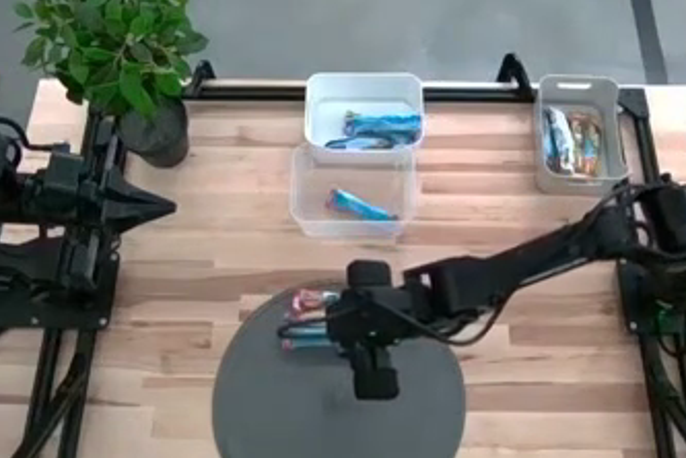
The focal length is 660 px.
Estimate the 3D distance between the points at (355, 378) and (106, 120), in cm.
44.2
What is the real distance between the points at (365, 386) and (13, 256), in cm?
51.3
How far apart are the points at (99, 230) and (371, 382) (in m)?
0.386
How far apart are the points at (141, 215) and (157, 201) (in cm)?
2.4
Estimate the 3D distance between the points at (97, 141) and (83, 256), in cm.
13.1
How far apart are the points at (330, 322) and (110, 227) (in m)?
0.294
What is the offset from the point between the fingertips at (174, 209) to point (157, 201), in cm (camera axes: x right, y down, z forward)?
-1.6, -0.9, -0.7
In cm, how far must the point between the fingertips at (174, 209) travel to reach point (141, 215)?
3.6
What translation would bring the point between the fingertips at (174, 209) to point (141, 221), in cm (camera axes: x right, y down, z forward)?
-3.6, 1.4, -0.1
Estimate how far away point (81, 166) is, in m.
0.658
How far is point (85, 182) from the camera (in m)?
0.704
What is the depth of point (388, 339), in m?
0.847
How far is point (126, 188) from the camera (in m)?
0.717
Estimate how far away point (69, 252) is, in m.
0.674
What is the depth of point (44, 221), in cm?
70.2
